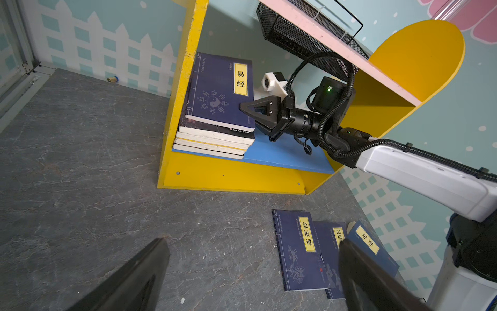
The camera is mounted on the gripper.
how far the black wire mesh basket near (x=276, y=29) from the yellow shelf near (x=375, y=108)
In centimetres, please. 33.5 cm
